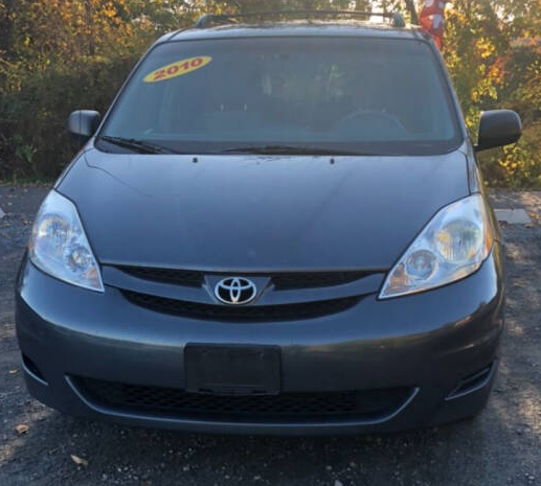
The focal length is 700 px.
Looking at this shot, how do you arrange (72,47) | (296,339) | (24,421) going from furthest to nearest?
(72,47), (24,421), (296,339)

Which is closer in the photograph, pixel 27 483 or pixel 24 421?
pixel 27 483

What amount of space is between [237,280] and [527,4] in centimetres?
936

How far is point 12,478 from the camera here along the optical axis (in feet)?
8.30

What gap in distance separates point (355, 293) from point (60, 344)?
3.25ft

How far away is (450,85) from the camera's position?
11.5ft

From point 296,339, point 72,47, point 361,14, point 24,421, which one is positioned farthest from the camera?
point 72,47

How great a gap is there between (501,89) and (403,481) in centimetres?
936

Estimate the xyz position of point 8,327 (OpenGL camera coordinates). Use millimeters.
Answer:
(-1515, -491, -4113)

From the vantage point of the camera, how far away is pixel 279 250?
233cm

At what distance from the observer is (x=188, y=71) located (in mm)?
3717

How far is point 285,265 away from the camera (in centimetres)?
228

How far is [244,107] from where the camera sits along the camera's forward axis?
3.48 metres

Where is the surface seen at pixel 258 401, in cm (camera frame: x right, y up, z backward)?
(-4, -52, -230)

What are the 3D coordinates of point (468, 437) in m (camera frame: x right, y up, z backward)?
(0.79, -0.78, -2.78)

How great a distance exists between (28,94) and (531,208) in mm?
6432

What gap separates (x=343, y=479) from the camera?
2493 millimetres

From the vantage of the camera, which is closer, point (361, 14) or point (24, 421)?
point (24, 421)

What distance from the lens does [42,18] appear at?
32.8ft

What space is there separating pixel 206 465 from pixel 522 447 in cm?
122

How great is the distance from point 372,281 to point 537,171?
9134mm

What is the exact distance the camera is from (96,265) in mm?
2416

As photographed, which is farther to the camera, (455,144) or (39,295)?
(455,144)
